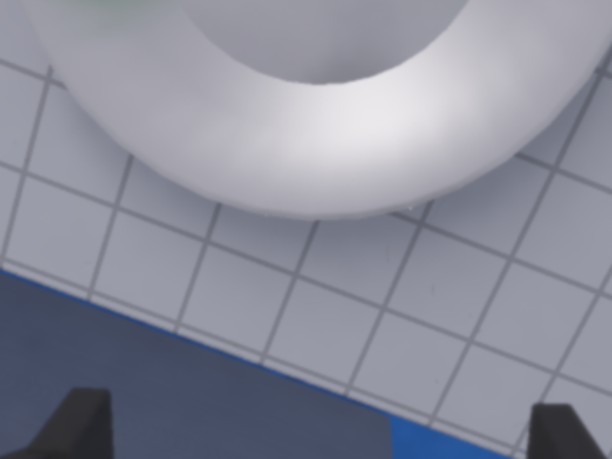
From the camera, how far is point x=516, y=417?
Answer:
30.7cm
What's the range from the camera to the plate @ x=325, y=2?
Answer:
26.6cm
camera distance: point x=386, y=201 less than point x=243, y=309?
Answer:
Yes
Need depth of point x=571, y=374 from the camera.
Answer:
30.1cm
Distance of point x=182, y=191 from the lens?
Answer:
29.1cm
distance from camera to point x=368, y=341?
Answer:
30.3cm
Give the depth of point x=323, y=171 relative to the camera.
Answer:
26.8cm
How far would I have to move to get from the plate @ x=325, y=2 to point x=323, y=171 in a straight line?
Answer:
5.8cm
